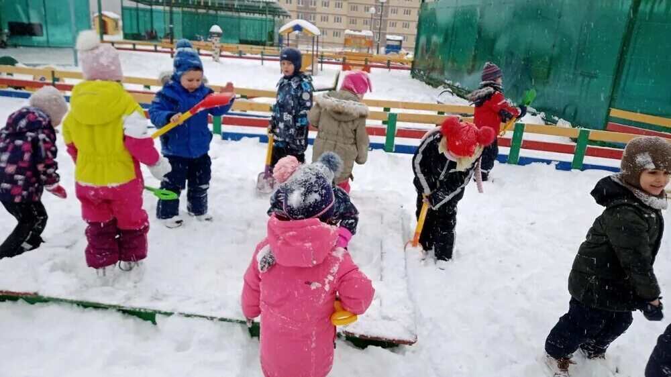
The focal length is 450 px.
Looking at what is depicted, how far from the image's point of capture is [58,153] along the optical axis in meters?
6.43

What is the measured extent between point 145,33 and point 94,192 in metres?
31.8

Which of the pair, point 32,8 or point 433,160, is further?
point 32,8

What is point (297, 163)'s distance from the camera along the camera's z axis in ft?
9.13

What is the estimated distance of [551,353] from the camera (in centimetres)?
280

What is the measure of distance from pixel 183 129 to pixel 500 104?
4.22 meters

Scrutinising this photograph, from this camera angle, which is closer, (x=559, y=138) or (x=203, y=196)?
(x=203, y=196)

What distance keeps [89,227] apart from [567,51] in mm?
10011

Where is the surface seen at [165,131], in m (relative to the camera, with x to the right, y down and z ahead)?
(-1.39, -0.46, 3.67)

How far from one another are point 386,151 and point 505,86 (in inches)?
244

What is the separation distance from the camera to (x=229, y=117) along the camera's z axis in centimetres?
809

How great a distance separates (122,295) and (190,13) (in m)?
32.5

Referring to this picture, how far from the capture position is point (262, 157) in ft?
23.1

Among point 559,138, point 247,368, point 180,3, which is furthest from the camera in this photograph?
point 180,3

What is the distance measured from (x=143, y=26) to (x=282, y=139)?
32.8m

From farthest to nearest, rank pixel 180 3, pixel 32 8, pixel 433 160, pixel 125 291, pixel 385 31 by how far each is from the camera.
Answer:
1. pixel 385 31
2. pixel 180 3
3. pixel 32 8
4. pixel 433 160
5. pixel 125 291

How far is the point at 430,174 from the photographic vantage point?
3.96 metres

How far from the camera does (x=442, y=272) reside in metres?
4.04

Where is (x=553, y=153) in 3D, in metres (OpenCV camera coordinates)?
(3.92, -0.62, 8.05)

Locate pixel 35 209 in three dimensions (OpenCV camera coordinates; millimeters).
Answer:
(-2283, 161, 3406)

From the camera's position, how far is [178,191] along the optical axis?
4227 mm

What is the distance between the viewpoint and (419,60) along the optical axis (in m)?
20.6

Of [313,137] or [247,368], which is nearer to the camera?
[247,368]
